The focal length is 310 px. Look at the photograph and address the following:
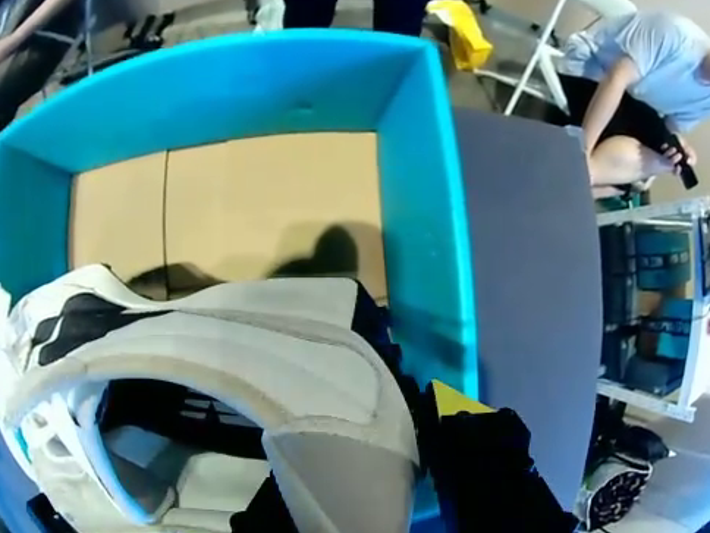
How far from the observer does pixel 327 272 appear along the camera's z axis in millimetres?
276

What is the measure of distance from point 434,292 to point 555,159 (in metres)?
0.305

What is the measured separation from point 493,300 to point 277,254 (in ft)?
0.739

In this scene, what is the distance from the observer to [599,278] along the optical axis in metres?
0.338

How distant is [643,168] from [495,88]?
86.3cm

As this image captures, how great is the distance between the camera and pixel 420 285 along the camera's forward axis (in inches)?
8.08

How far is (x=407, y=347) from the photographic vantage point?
0.246m

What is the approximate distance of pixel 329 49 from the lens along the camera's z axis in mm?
153

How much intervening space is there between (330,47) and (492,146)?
0.780ft

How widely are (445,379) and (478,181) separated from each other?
0.226 m

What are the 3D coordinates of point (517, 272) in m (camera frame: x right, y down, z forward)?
(0.181, 0.007, 0.313)

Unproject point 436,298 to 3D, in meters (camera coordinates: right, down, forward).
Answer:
(0.048, 0.019, 0.180)

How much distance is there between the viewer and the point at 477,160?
1.015 ft

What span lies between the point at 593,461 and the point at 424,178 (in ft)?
4.892

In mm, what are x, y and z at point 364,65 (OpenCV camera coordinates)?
(1, -132, 174)

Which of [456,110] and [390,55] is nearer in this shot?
[390,55]

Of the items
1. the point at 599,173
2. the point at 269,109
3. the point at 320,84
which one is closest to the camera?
the point at 320,84

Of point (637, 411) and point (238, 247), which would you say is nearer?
point (238, 247)

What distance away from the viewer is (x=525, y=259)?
0.315 meters

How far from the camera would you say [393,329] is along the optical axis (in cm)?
27.9

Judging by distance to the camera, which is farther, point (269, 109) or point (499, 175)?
point (499, 175)

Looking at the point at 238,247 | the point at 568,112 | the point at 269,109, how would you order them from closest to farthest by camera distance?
the point at 269,109 → the point at 238,247 → the point at 568,112

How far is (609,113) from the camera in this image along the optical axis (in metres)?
0.567
